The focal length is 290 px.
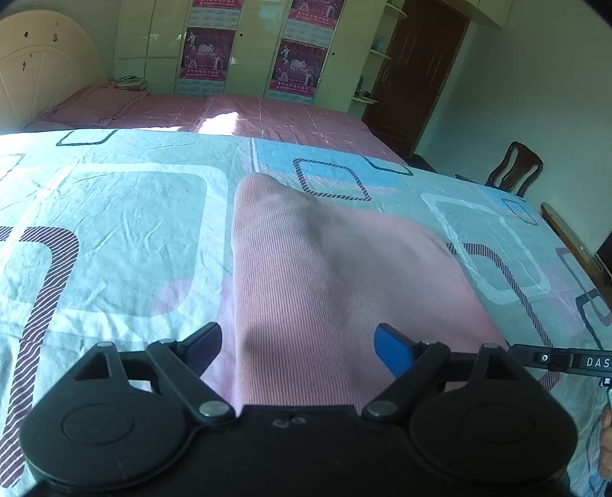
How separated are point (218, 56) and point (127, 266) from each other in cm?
232.0

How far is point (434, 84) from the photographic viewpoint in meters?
2.645

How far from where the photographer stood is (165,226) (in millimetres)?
260

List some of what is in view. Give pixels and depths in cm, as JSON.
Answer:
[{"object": "patterned bedsheet", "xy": [114, 229], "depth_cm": 23.8}, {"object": "wooden chair", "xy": [513, 168], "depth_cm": 191.1}, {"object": "folded pink ribbed garment", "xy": [329, 275], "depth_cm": 20.3}, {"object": "wardrobe", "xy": [248, 41], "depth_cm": 174.4}, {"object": "pink cover", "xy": [214, 110], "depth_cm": 126.8}]

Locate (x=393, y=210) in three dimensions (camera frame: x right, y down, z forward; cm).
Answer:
(13.7, -7.4, 40.4)

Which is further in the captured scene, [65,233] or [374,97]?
[374,97]

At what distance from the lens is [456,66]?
96.31 inches

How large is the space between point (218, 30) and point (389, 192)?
219.2cm

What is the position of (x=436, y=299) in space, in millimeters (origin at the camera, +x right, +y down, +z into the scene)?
(119, 34, 229)

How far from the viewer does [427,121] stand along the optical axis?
2982mm

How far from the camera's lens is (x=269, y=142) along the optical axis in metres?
0.467

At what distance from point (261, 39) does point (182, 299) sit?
2365 millimetres

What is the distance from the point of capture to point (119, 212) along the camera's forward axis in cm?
25.6

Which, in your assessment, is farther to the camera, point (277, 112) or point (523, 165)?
point (523, 165)

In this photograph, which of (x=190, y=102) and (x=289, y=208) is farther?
(x=190, y=102)

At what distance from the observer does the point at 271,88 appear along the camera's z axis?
81.53 inches

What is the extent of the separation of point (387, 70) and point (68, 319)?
3330 millimetres

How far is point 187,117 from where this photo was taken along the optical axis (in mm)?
1231
